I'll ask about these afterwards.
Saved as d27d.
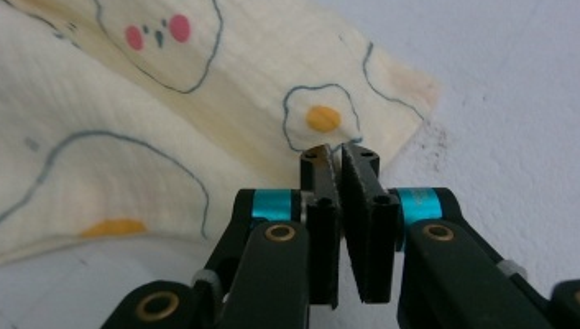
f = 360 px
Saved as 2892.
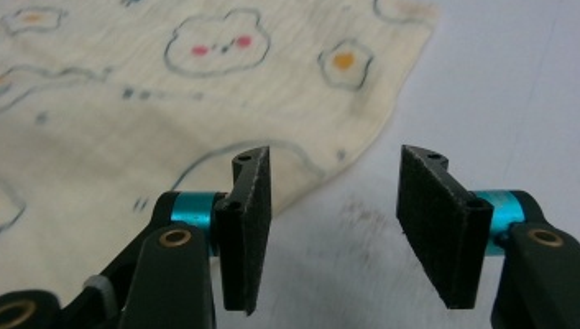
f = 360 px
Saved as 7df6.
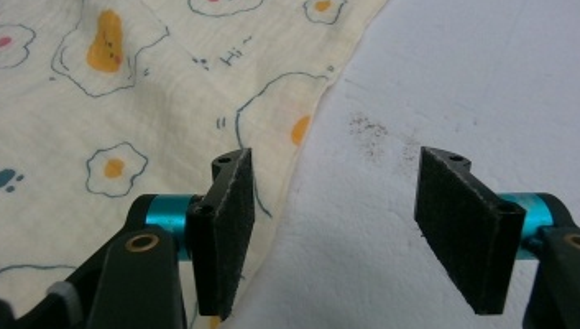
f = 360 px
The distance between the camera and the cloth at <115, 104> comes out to 18.2 cm.
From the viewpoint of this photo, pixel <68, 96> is 18.7 cm away.
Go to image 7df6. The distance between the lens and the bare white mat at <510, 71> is 18.3 cm.
